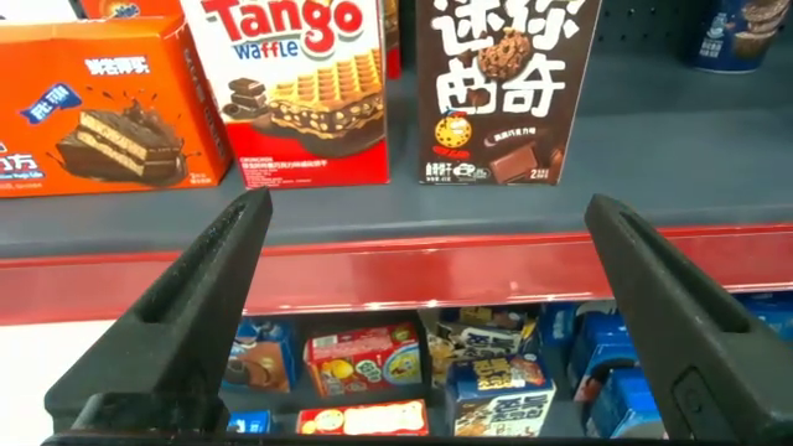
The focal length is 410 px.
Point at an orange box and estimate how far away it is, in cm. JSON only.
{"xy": [112, 129], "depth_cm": 25.3}
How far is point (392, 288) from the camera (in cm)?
22.9
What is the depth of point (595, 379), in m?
0.516
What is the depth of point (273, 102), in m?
0.236
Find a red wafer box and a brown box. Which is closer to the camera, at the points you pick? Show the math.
Red wafer box: pixel (389, 419), depth: about 46.0 cm
Brown box: pixel (502, 51), depth: about 21.0 cm
Comparison: 21.0 < 46.0
Closer to the camera: brown box
